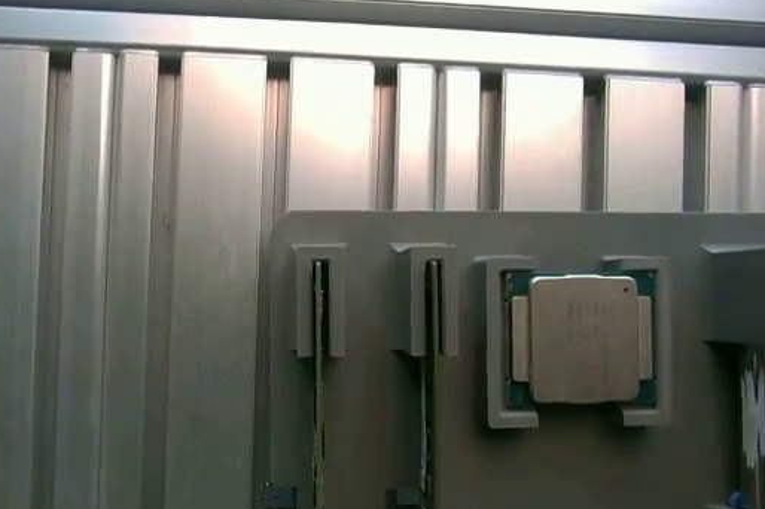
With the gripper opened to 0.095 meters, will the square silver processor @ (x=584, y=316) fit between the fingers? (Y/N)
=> Y
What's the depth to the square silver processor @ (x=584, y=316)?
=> Relative to the camera, the square silver processor @ (x=584, y=316) sits at a depth of 19.7 centimeters.
